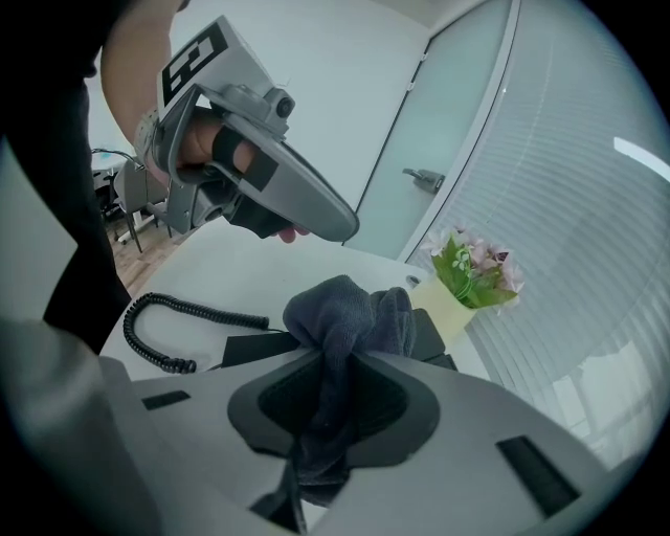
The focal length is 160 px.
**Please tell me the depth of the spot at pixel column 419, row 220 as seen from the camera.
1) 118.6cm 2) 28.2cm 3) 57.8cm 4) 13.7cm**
3

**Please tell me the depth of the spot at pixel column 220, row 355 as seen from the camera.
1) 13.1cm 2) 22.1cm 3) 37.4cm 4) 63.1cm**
1

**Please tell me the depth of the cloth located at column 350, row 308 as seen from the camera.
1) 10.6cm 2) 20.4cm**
1

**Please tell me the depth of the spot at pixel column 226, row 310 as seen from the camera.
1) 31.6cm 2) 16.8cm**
2

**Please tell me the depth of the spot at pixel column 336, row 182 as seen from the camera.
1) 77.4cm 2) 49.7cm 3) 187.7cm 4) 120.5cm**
4

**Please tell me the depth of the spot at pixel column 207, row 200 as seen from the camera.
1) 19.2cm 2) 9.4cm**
2

